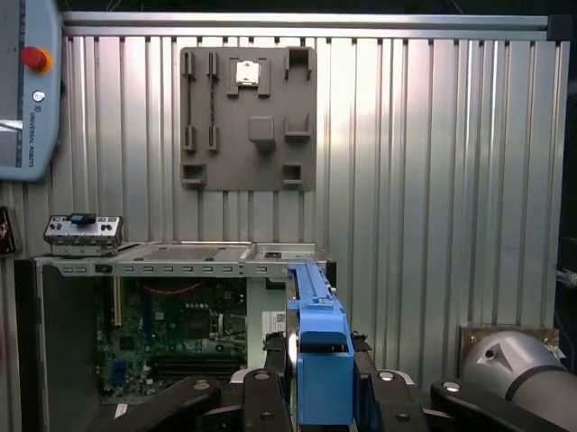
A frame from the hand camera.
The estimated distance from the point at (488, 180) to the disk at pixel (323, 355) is 54.4 centimeters.
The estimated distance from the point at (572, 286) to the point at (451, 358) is 110.6 centimeters.
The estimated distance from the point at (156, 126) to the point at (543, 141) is 61.1 centimeters.
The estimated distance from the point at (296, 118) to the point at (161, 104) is 20.9 centimeters.
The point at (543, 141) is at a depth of 56.1 centimeters.
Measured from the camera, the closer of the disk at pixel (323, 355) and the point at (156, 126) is the disk at pixel (323, 355).
